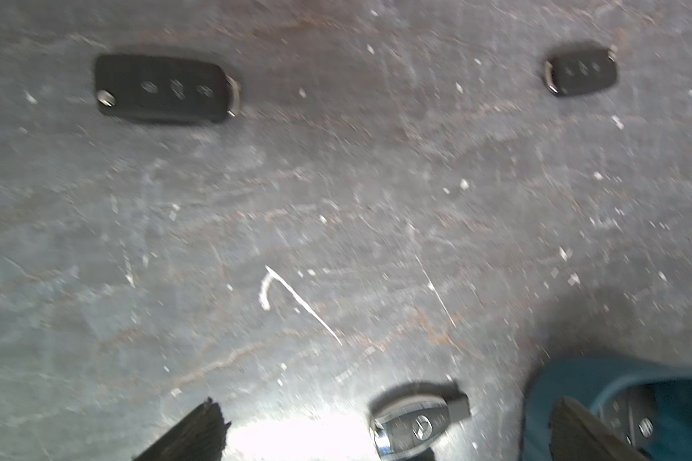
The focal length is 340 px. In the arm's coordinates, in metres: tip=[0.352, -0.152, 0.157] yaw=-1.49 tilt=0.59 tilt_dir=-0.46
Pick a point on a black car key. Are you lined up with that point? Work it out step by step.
Black car key: pixel (147, 89)
Where the gripper would land: (317, 319)
Offset right in the picture ≈ -0.094 m
Offset up in the picture ≈ 0.126 m
Picture right, in the arm's axes = (cos(yaw), sin(yaw)) = (cos(-1.49), sin(-1.49)) = (0.081, -0.997)
Picture up, in the arm's axes = (-sin(yaw), cos(yaw)) = (0.997, 0.081)
Move = offset right × picture right + offset up × picture up = -0.094 × (0.081, -0.997) + 0.126 × (0.997, 0.081) = (0.118, 0.104) m
Goal = tip + move = (0.352, -0.152) + (0.118, 0.104) = (0.470, -0.048) m
Distance to move = √(0.118² + 0.104²) = 0.157 m
Lined up (within 0.02 m)? 0.157 ≥ 0.02, so no
